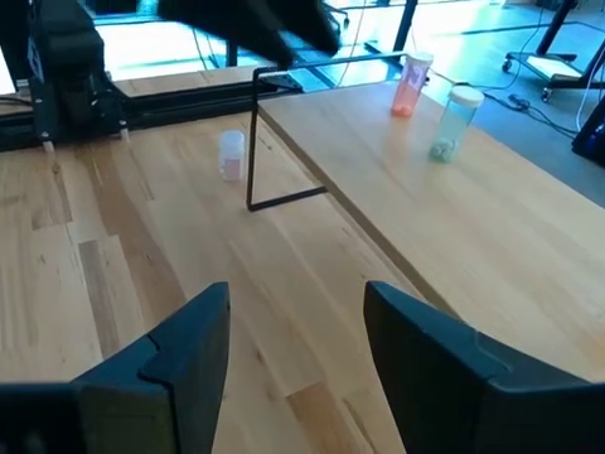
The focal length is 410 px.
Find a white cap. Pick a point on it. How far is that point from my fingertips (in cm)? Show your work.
Where the fingertips would meet: at (306, 298), depth ≈ 10.9 cm
White cap: at (465, 95), depth ≈ 32.6 cm
Ahead = object depth − fingertip depth = 32.6 − 10.9 = 21.7 cm
Right of the fingertips ≈ 14.9 cm
Down from the fingertips ≈ -12.5 cm
Total distance = √(ahead² + right² + down²) = √(21.7² + 14.9² + (-12.5)²) = 29.1 cm
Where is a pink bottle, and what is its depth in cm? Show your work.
Pixel: (421, 58)
Edges: (402, 116), (421, 52)
Apparent span = √((421 − 402)² + (116 − 52)²) = 67 px
Real span ≈ 6.3 cm
Distance = focal length × real span / apparent span = 410 × 6.3 / 67 = 38.6 cm
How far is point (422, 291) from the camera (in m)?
0.263
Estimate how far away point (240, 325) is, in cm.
39.1
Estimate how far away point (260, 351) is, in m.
0.374
